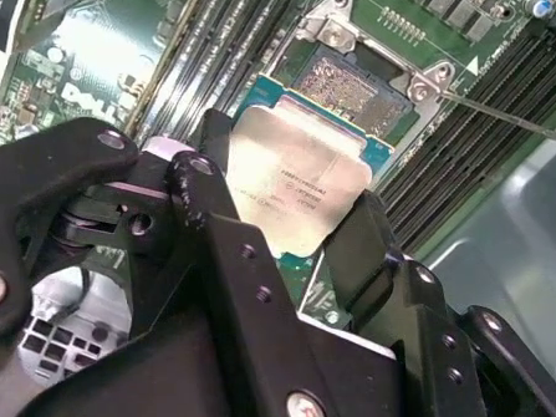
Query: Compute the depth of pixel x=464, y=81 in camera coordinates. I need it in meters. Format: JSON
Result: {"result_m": 0.226}
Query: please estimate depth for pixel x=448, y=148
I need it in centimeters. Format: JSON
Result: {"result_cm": 24.2}
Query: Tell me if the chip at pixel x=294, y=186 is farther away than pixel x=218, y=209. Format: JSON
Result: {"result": true}
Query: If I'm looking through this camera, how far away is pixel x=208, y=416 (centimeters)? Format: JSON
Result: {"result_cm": 6.2}
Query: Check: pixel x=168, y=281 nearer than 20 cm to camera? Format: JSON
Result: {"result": true}
